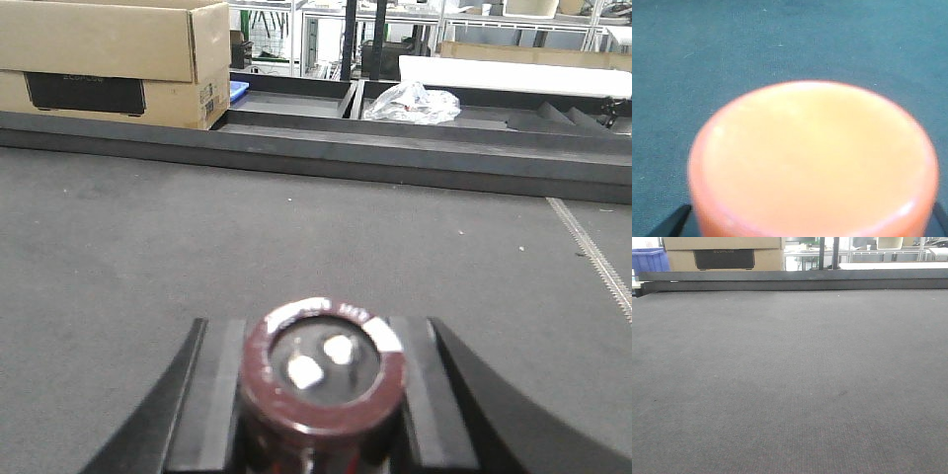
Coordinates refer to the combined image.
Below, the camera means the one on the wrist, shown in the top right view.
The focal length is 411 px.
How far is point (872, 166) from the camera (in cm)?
7.8
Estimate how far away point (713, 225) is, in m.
0.071
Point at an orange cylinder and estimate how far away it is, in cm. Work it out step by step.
Position in the image: (814, 182)
Opposite edges: (693, 205), (932, 205)
Apparent span = 932 − 693 = 239 px
Physical span ≈ 4.3 cm
Distance = focal length × physical span ÷ apparent span = 411 × 4.3 ÷ 239 = 7.4 cm
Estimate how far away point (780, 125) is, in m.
0.087
